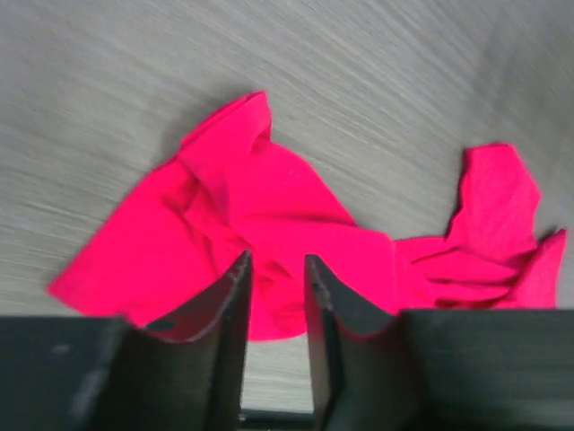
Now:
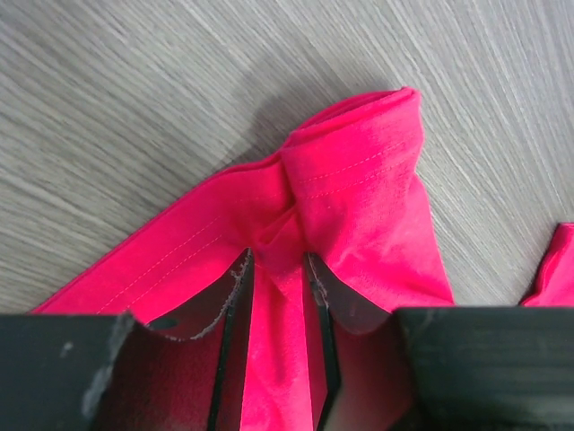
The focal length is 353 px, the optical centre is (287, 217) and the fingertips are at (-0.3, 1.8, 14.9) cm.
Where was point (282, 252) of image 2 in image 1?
[200, 212]
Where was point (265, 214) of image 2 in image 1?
[181, 193]
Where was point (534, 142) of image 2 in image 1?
[407, 92]
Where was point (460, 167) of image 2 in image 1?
[339, 127]
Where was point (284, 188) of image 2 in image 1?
[189, 174]
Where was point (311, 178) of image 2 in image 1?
[203, 165]
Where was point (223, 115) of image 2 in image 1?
[139, 140]
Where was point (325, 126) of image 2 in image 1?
[197, 132]
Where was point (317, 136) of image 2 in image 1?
[195, 139]
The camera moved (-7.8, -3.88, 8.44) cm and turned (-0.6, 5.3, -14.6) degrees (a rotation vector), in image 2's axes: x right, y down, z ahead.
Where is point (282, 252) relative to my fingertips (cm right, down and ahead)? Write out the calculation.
Same point in image 1: (200, 212)
Lens distortion: small
Without the rotation = (200, 212) rotated by (0.6, -5.3, 14.6) degrees = (169, 182)
Parallax in x = 169 - 282 = -113 px
Pixels from centre = 169 - 287 = -118 px
Depth = (focal length × move right - pixels from centre × move ahead) / parallax = (353 × (-7.8) - (-118) × 8.44) / (-113) = (-2753.4 - (-995.92)) / (-113) = -1757.48 / (-113) = 15.6 cm
Right of the camera = (x - centre x) × depth / focal length = (282 - 287) × 15.6 / 353 = -0.2 cm
Down from the camera = (y - centre y) × depth / focal length = (252 - 217) × 15.6 / 353 = 1.5 cm
From the fingertips = (right, down, depth) - fingertips = (-0.2, 1.5, 15.6) - (-0.3, 1.8, 14.9) = (0.1, -0.3, 0.7) cm
Between the fingers? maybe
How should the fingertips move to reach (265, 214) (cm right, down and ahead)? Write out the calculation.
Same point in image 1: (181, 193)
Lens distortion: small
Without the rotation = (181, 193) rotated by (0.6, -5.3, 14.6) degrees = (155, 157)
Parallax in x = 155 - 265 = -110 px
Pixels from centre = 155 - 287 = -132 px
Depth = (focal length × move right - pixels from centre × move ahead) / parallax = (353 × (-7.8) - (-132) × 8.44) / (-110) = (-2753.4 - (-1114.08)) / (-110) = -1639.32 / (-110) = 14.9 cm
Right of the camera = (x - centre x) × depth / focal length = (265 - 287) × 14.9 / 353 = -0.9 cm
Down from the camera = (y - centre y) × depth / focal length = (214 - 217) × 14.9 / 353 = -0.1 cm
From the fingertips = (right, down, depth) - fingertips = (-0.9, -0.1, 14.9) - (-0.3, 1.8, 14.9) = (-0.6, -1.9, 0.0) cm
Between the fingers? maybe
